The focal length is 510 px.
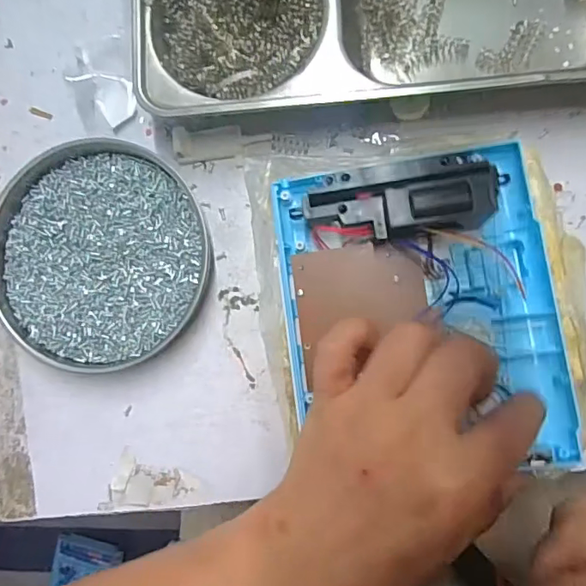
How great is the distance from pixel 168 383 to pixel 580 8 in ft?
1.089

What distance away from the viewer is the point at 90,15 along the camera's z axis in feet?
1.107

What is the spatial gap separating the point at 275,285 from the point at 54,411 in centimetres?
17.2

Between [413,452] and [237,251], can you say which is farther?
[237,251]

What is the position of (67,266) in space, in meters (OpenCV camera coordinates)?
(-0.143, -0.017, 0.324)

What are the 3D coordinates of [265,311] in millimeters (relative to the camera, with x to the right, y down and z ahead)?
(-15, 11, 285)

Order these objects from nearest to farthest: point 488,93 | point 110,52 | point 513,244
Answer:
point 513,244
point 488,93
point 110,52

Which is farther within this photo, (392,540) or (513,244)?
(513,244)

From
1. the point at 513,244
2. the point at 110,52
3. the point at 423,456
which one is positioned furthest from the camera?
the point at 110,52

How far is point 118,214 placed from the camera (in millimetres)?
322

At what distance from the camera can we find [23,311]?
1.045 ft

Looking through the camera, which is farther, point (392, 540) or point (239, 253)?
point (239, 253)

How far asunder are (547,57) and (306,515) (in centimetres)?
28.1

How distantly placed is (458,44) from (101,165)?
22.8 centimetres

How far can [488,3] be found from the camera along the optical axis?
304mm

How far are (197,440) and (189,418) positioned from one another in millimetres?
15

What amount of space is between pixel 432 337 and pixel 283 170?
0.131 m

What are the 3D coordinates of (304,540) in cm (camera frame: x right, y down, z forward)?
(0.5, 10.2, 21.2)

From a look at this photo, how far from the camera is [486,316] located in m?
0.266

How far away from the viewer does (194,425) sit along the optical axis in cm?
32.0

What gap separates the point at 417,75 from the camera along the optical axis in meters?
0.305

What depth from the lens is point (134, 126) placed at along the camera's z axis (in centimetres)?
33.3

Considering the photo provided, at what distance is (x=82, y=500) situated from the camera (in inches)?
12.69
